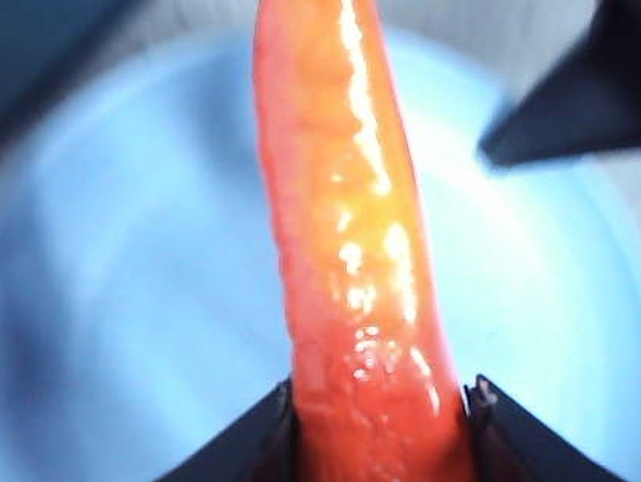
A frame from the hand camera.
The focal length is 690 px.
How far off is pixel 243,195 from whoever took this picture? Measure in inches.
Its depth is about 11.8 inches.
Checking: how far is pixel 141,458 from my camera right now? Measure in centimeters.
Approximately 25.8 centimeters.
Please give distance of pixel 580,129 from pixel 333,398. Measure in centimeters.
It's about 12.2 centimeters.
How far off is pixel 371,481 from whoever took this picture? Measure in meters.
Maybe 0.113 meters.
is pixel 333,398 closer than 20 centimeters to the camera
Yep.
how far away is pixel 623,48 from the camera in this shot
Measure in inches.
7.4 inches.
